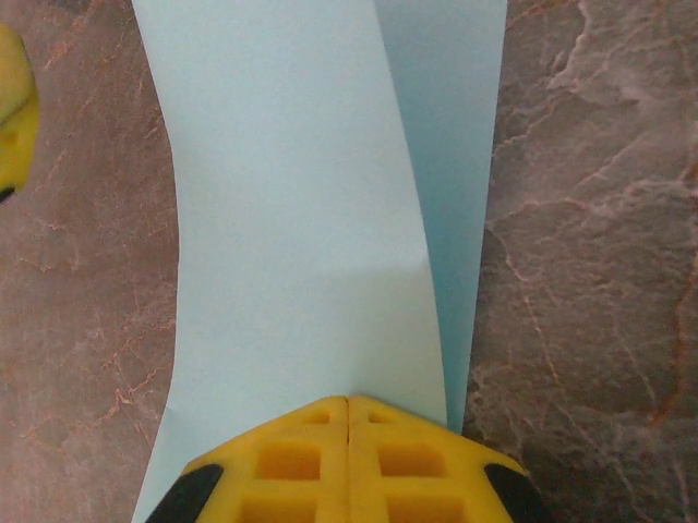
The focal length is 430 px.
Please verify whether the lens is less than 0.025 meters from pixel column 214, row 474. No
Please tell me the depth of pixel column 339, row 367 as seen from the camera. Roughly 0.081 meters.
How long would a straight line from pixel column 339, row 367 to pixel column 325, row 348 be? Straight line: 0.005 meters.
